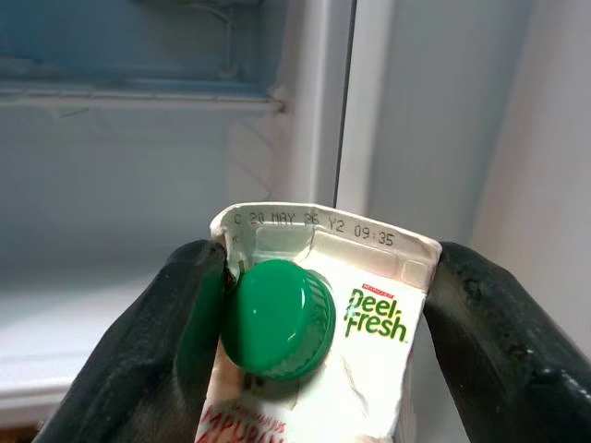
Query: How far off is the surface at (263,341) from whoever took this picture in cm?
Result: around 8.4 cm
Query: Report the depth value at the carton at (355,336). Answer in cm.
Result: around 9.0 cm
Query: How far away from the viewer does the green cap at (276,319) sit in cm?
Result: around 8.5 cm
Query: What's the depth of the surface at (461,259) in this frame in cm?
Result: around 8.0 cm
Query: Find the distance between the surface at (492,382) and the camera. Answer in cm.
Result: around 6.4 cm
